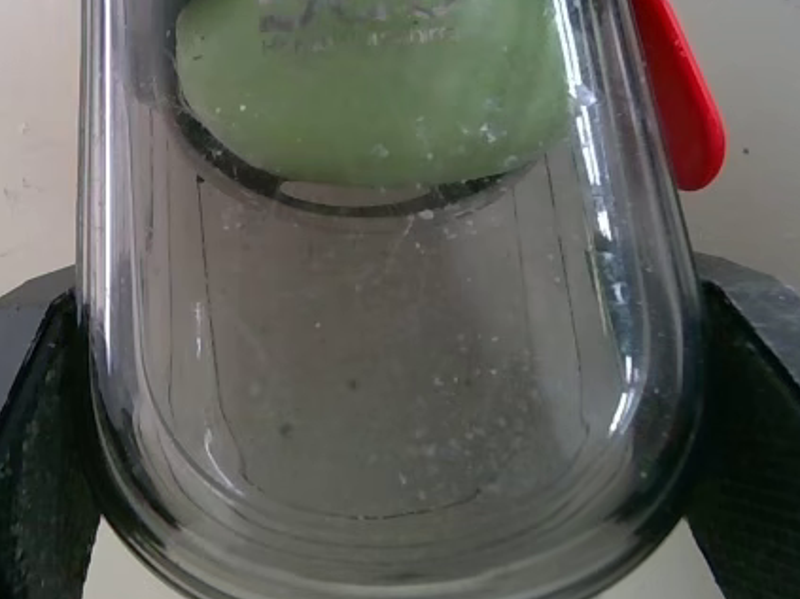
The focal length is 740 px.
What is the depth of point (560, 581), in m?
0.068
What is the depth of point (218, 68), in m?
0.078
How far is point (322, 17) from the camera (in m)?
0.077
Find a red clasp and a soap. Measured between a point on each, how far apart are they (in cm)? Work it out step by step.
Red clasp: pixel (674, 93), depth ≈ 9.2 cm
Soap: pixel (371, 65), depth ≈ 7.6 cm
Gap in the image plane ≈ 3.9 cm
Depth gap = 9.2 - 7.6 = 1.6 cm
Straight-line distance = √(gap in the image plane² + depth gap²) = √(3.9² + 1.6²) = 4.2 cm
